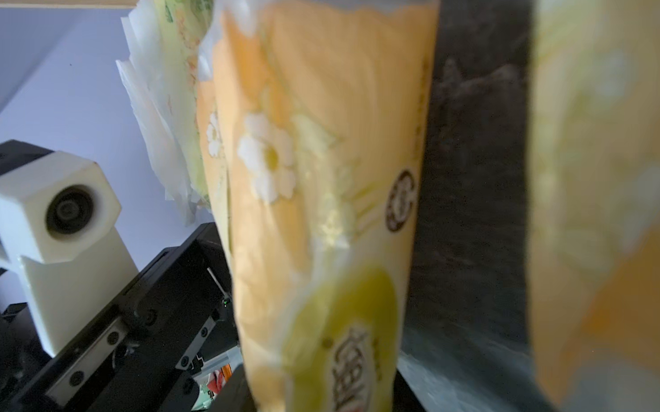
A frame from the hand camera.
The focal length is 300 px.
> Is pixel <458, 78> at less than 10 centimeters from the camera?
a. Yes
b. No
a
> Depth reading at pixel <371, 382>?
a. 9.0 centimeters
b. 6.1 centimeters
b
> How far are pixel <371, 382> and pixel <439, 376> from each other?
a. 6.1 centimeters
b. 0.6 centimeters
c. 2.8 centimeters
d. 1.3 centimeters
a
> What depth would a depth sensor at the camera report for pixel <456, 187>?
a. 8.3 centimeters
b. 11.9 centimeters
a
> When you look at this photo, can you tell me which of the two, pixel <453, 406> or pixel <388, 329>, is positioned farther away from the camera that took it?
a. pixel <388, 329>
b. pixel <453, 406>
b
